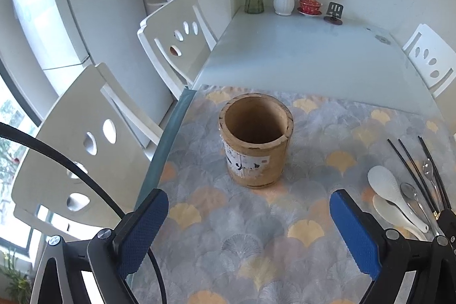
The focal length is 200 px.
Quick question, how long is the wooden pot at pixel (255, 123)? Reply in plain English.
14.3 centimetres.
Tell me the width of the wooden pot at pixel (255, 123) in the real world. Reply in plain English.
My estimate is 8.5 centimetres.
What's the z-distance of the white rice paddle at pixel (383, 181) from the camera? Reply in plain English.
I'd estimate 30.5 centimetres.
